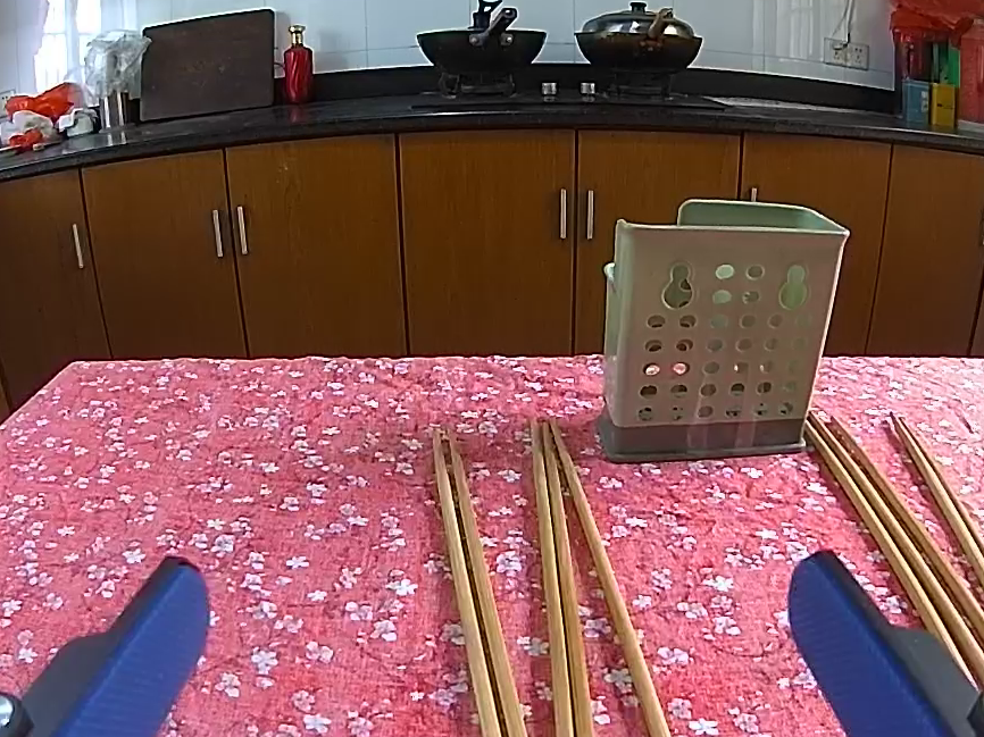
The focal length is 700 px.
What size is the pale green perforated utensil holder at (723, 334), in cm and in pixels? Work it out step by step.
True size ≈ 15.9 cm
Opposite edges: (713, 458), (730, 200)
Size in pixels = √((730 - 713)² + (458 - 200)²) = 259 px
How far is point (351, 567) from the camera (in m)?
0.32
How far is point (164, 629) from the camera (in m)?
0.09
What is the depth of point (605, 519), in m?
0.36
